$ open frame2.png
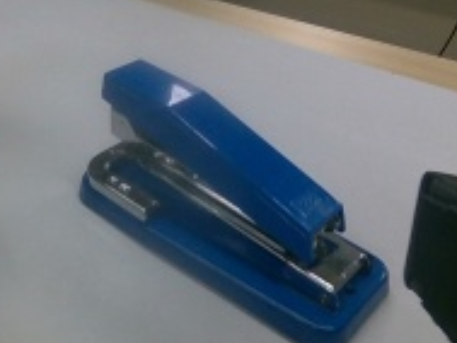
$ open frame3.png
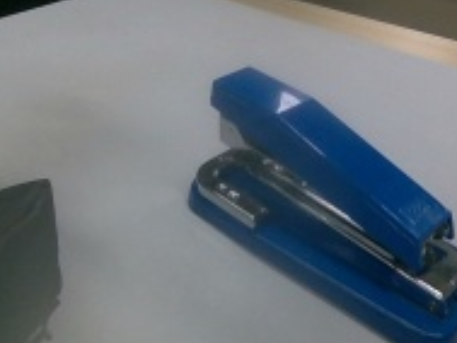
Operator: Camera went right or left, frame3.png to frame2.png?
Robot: right
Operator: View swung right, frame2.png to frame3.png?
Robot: no
